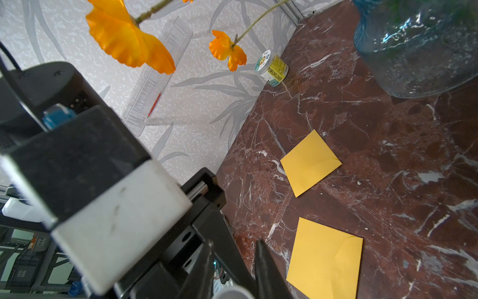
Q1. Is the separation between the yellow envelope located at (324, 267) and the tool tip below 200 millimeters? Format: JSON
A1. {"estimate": false}

